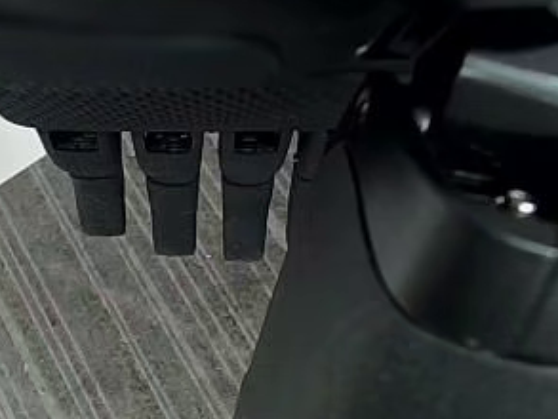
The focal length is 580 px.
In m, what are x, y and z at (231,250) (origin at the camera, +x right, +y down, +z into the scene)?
(-0.015, 0.013, 0.177)

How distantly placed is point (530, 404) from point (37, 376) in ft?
1.933

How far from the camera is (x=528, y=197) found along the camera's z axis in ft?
0.197

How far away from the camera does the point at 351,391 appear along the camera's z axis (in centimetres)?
6.0

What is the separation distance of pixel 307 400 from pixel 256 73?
37 mm

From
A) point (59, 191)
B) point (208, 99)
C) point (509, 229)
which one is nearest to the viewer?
point (509, 229)

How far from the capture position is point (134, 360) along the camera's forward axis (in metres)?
0.551

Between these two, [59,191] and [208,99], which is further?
[59,191]

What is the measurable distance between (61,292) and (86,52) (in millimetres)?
565

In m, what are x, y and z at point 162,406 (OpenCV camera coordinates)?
(-0.112, 0.190, 0.538)

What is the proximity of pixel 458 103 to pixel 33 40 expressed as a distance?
42 mm

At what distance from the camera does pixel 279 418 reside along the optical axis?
0.229 ft

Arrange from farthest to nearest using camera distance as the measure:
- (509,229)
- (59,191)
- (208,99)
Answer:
(59,191), (208,99), (509,229)

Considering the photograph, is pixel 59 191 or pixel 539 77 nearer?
pixel 539 77

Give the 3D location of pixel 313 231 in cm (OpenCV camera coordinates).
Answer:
(0.4, 0.3, 6.5)

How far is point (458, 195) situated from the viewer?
0.053 meters

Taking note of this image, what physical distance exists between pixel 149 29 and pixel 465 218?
34mm

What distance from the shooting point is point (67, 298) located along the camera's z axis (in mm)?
573

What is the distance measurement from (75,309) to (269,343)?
543 millimetres

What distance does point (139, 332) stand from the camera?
0.556 meters

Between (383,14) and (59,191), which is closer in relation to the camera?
(383,14)

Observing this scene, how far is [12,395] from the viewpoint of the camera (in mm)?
556

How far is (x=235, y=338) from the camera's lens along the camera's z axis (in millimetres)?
545
